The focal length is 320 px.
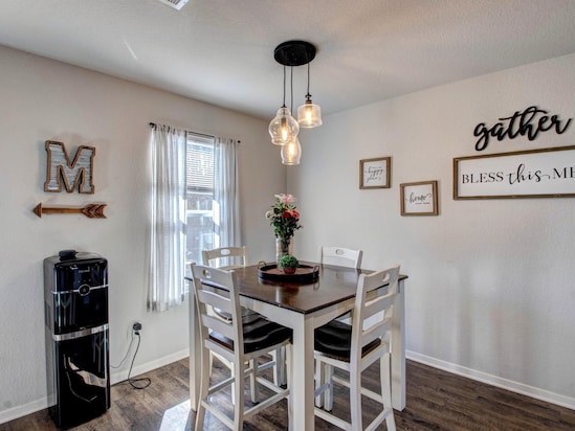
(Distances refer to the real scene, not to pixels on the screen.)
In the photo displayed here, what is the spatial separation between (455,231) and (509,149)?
0.75 metres

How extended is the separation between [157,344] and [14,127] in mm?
1983

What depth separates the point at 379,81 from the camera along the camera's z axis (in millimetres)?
2721

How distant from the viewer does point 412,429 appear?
6.60ft

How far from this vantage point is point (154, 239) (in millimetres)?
2721

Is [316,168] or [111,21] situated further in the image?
[316,168]

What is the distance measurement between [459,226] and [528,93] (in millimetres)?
1095

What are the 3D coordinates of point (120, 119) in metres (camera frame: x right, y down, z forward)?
(-1.35, -0.78, 2.59)

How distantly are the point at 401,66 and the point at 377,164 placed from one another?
1.00 m

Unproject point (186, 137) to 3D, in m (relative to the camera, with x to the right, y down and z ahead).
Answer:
(-0.94, -0.72, 2.99)

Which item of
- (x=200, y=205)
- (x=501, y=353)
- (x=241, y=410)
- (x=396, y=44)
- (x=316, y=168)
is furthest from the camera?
(x=316, y=168)

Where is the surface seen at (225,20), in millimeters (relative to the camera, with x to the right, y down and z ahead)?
(-351, -1103, 1820)

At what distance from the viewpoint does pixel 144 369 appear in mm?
2689

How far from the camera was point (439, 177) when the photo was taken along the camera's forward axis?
2869 millimetres

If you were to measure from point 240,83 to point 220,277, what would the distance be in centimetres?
176

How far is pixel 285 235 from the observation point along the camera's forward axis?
2.21 m

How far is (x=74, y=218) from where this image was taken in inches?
92.2

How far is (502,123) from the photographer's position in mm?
2543

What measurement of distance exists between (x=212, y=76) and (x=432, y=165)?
79.7 inches

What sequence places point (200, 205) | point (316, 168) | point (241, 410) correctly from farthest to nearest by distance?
point (316, 168), point (200, 205), point (241, 410)

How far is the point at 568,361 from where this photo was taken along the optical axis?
90.5 inches

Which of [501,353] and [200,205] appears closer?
[501,353]

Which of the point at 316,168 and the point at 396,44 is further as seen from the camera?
the point at 316,168
